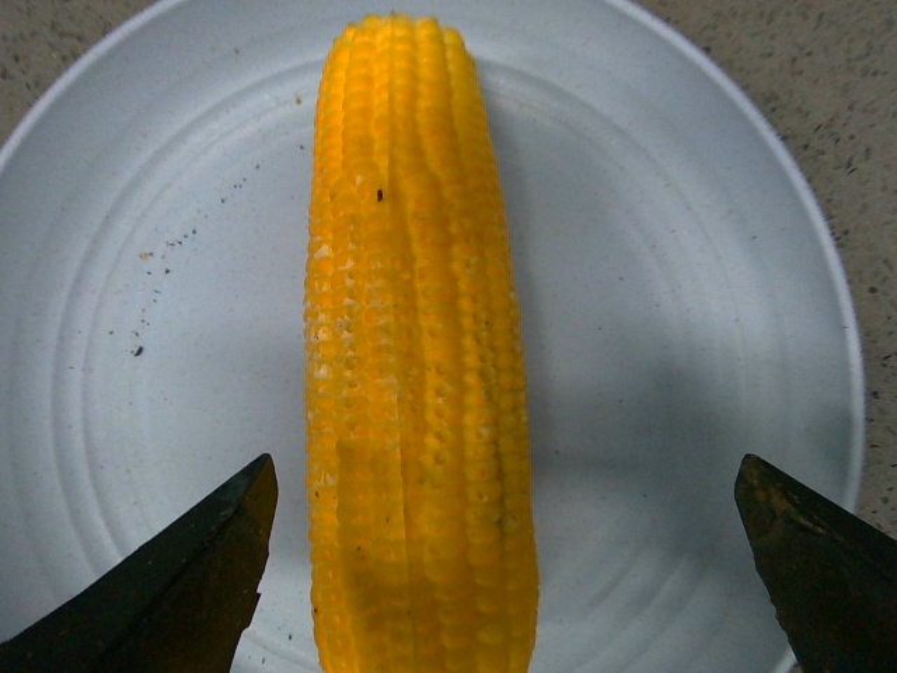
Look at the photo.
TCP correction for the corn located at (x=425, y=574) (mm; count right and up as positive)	(-12, -18)
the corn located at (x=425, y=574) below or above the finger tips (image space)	below
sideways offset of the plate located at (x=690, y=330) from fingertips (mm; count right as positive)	55
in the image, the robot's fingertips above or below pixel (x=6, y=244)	below
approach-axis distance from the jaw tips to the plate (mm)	53
